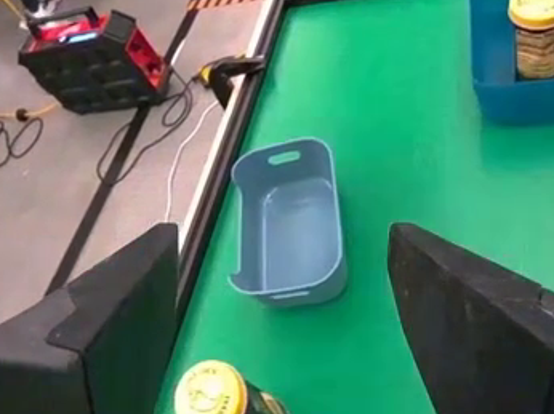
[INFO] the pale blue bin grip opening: 9.9 cm.
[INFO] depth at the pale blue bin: 52.9 cm.
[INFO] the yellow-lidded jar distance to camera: 33.9 cm.
